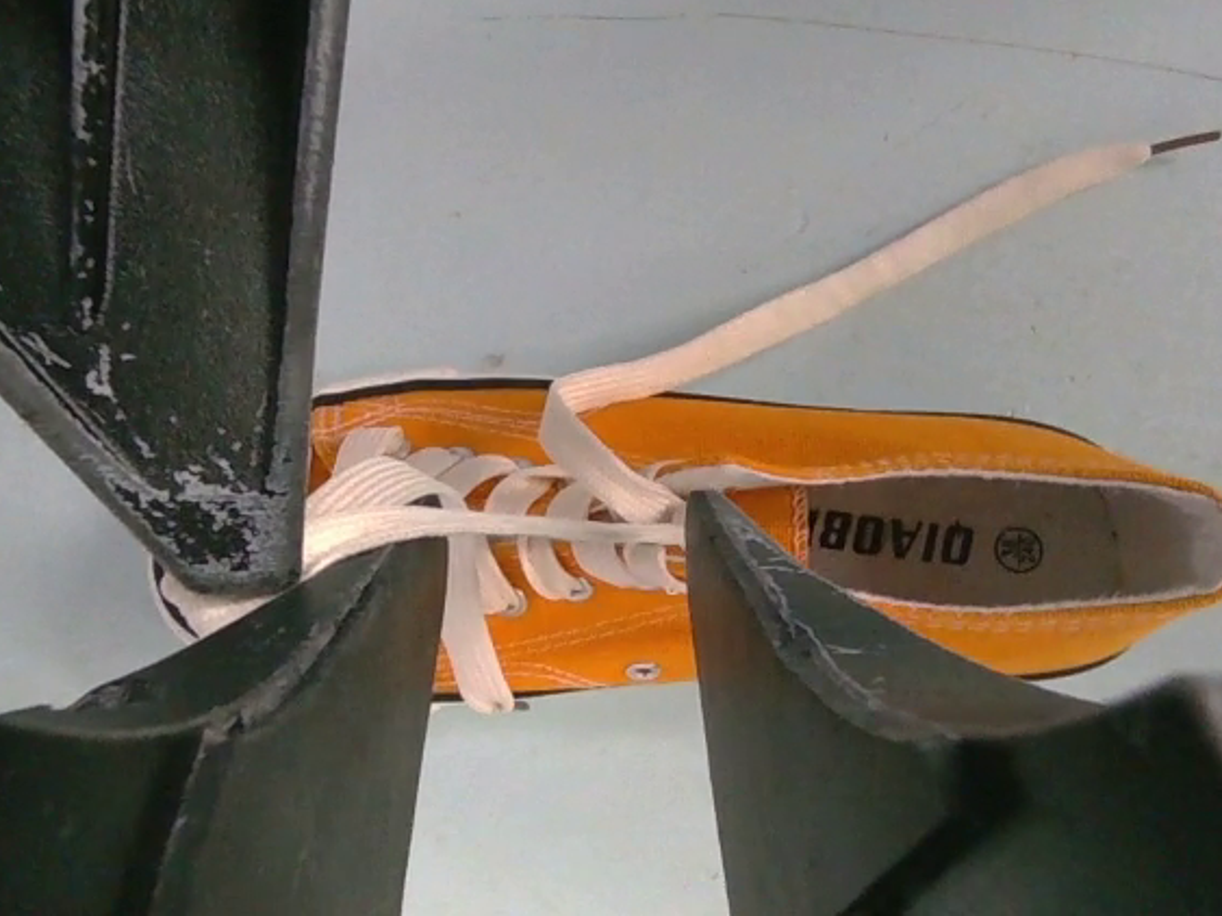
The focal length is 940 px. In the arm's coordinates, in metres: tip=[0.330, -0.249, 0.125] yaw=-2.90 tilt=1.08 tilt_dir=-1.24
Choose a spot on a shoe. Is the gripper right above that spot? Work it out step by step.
Shoe: pixel (945, 456)
Spot straight below the gripper: (591, 525)
Offset right in the picture ≈ 0.076 m
Offset up in the picture ≈ 0.014 m
Picture right, in the arm's axes = (cos(yaw), sin(yaw)) = (cos(-2.90), sin(-2.90)) = (-0.971, -0.239)
Picture up, in the arm's axes = (-sin(yaw), cos(yaw)) = (0.239, -0.971)
Move = offset right · picture right + offset up · picture up = 0.076 · (-0.971, -0.239) + 0.014 · (0.239, -0.971) = (-0.070, -0.032) m
Goal = tip + move = (0.330, -0.249) + (-0.070, -0.032) = (0.260, -0.281) m
Length of the move = √((-0.070)² + (-0.032)²) = 0.077 m
Lined up (within 0.02 m)? 0.077 ≥ 0.02, so no
